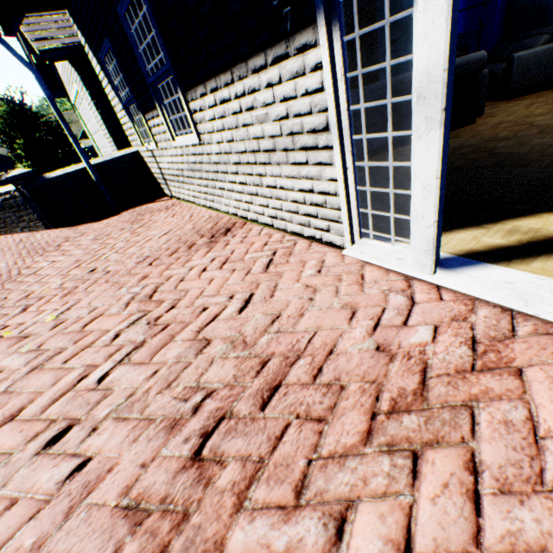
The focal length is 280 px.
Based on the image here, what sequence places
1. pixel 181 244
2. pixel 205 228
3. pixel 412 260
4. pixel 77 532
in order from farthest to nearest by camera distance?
1. pixel 205 228
2. pixel 181 244
3. pixel 412 260
4. pixel 77 532

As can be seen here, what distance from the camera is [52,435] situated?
5.16 ft

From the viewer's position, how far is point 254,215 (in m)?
3.41

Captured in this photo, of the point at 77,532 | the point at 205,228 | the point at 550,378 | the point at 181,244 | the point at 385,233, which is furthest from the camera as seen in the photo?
the point at 205,228

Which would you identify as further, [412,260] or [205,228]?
[205,228]

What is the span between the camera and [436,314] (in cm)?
168

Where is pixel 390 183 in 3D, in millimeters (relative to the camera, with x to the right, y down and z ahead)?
(1395, -1140, 3395)

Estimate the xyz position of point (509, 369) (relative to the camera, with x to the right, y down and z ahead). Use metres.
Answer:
(1.10, 0.44, 1.31)

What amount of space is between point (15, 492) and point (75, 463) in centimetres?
28

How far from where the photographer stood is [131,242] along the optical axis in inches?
161

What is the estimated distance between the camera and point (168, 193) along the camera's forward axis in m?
6.14

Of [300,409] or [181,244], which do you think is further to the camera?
[181,244]

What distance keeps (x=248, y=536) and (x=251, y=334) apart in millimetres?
1040

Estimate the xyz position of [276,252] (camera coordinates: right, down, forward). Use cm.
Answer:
(0, -24, 282)

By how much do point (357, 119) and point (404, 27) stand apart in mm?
8791

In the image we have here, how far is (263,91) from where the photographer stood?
220cm

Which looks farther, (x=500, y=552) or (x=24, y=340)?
(x=24, y=340)

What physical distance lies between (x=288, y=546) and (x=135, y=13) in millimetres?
5317

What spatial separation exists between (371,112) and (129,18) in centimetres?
347

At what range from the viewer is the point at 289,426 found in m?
1.32

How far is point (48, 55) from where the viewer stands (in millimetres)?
6559

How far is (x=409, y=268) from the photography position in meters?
1.93

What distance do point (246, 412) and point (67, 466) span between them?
94cm
